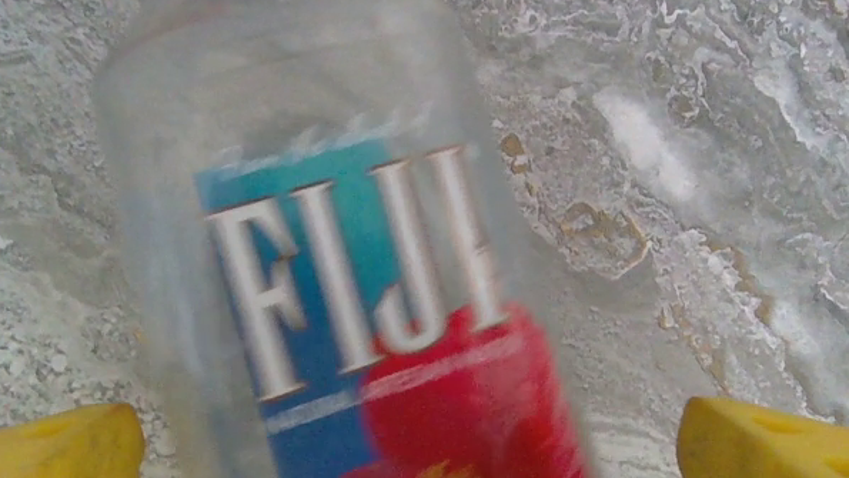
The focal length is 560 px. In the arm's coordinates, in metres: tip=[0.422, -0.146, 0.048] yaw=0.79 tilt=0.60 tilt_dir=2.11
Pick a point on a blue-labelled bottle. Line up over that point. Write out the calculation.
Blue-labelled bottle: at (353, 357)
Where the gripper would land: (407, 432)
Gap right in the picture ~ -0.011 m
Gap up in the picture ~ 0.016 m
Picture right, in the arm's axes = (cos(yaw), sin(yaw)) = (cos(0.79), sin(0.79)) = (0.704, 0.710)
Picture up, in the arm's axes = (-sin(yaw), cos(yaw)) = (-0.710, 0.704)
Move = gap right * picture right + gap up * picture up = -0.011 * (0.704, 0.710) + 0.016 * (-0.710, 0.704) = (-0.019, 0.003) m
New position = tip + move = (0.422, -0.146) + (-0.019, 0.003) = (0.403, -0.143) m
Length of the move = sqrt((-0.019)**2 + 0.003**2) = 0.019 m
Lined up before moving (within 0.02 m)? 0.019 < 0.02, so yes
